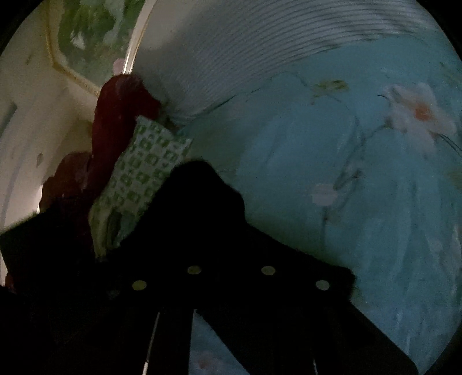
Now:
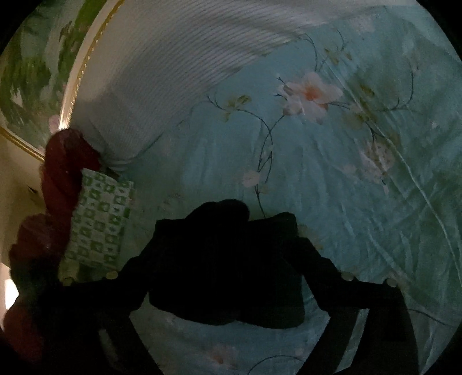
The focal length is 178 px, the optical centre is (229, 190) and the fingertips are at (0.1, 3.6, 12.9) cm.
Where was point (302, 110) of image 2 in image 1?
[407, 129]
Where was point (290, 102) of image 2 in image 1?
[395, 111]
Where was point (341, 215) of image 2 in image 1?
[400, 298]
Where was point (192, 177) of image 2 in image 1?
[253, 159]
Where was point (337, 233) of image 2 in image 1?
[384, 318]
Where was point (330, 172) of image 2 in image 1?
[415, 236]
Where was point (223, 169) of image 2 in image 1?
[292, 165]
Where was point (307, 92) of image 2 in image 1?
[417, 108]
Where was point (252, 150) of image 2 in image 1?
[335, 155]
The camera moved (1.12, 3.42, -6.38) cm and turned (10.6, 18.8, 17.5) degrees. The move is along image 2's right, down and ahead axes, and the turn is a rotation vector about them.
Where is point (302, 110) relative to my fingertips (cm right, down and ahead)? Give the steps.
Same point in image 1: (407, 129)
Lens distortion: too large to triangulate
Depth by eye: about 22.9 cm
Right of the camera: about 10.7 cm
Down from the camera: about -11.9 cm
Offset = (right, down, depth) - fingertips = (10.7, -11.9, 22.9) - (0.1, 3.6, 12.9) = (10.6, -15.5, 10.0) cm
Would closing now pinch that exact spot? no
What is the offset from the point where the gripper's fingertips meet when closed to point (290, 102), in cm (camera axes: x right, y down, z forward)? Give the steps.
Same point in image 1: (395, 111)
Lens distortion: too large to triangulate
Depth by eye: about 24.3 cm
Right of the camera: about 9.5 cm
Down from the camera: about -13.9 cm
Offset = (right, down, depth) - fingertips = (9.5, -13.9, 24.3) - (0.1, 3.6, 12.9) = (9.4, -17.5, 11.4) cm
Would closing now pinch that exact spot? no
